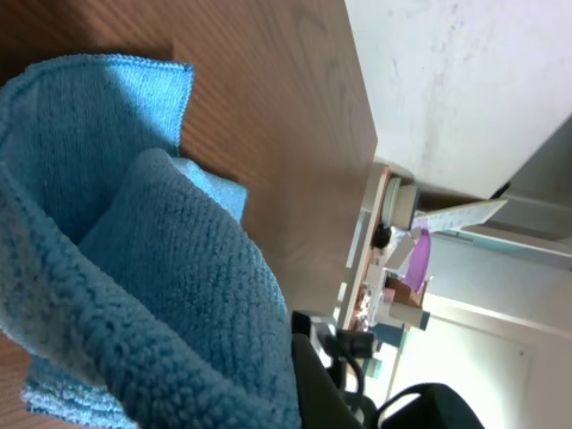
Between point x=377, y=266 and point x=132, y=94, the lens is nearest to point x=132, y=94.
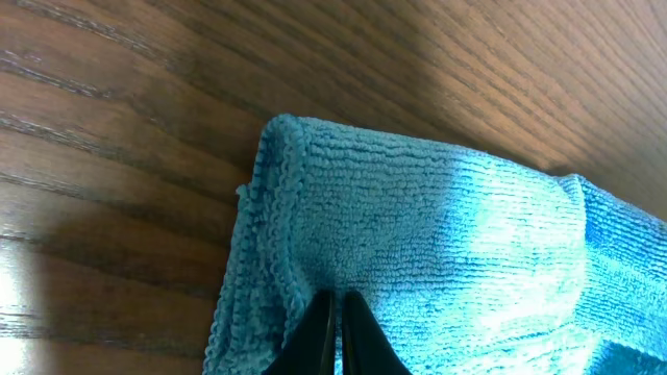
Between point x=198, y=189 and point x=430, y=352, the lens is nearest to point x=198, y=189.
